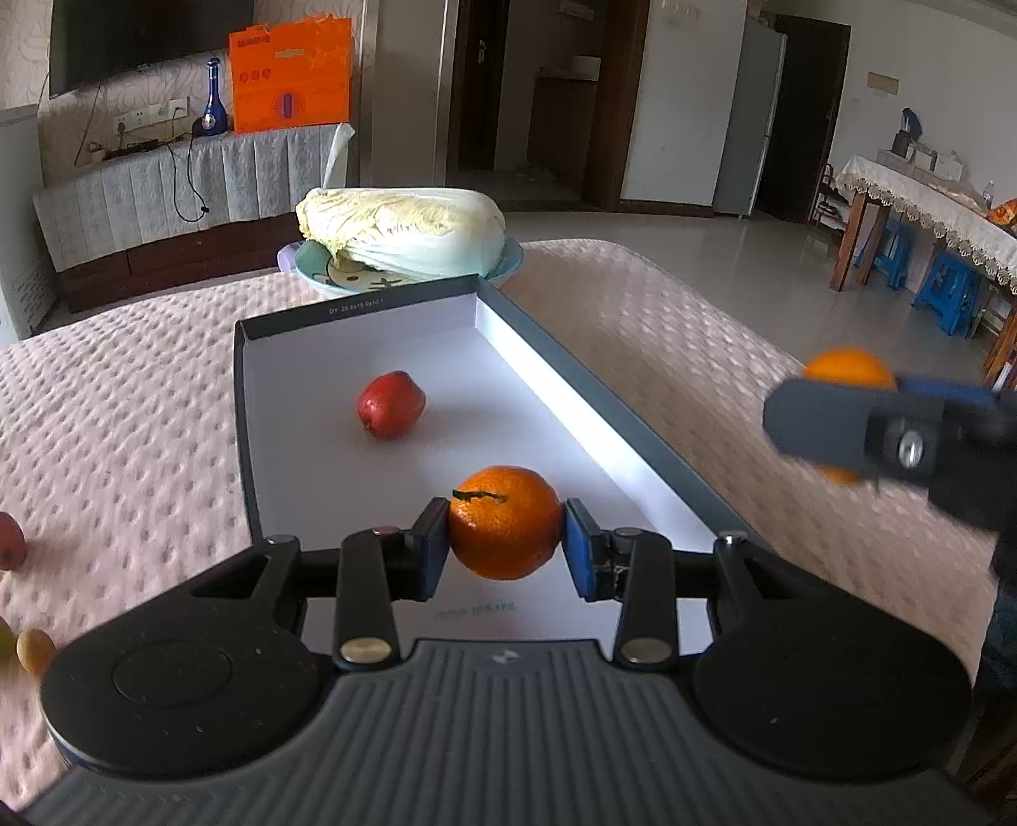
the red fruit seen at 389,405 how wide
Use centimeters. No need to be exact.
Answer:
That'd be about 4 cm.
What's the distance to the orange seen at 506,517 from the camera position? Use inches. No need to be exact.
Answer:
It's roughly 5 in from the lens.
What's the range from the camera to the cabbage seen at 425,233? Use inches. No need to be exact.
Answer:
I'd say 14 in.
